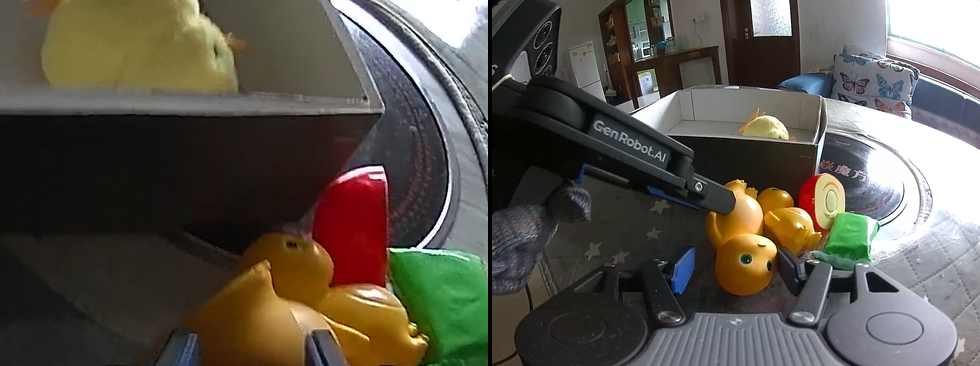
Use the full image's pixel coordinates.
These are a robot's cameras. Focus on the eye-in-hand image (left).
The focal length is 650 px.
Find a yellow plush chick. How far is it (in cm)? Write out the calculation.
Pixel: (134, 36)
Opposite edges: (49, 20), (217, 25)
Span in the image = √((217 - 49)² + (25 - 20)²) = 168 px
True span ≈ 6.6 cm
Distance = focal length × true span / span in the image = 650 × 6.6 / 168 = 25.5 cm
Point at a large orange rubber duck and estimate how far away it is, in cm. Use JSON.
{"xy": [261, 362], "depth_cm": 16.9}
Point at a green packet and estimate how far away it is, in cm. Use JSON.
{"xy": [451, 305], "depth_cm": 24.4}
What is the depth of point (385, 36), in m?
0.424
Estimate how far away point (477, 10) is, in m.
0.522
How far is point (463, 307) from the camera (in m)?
0.244
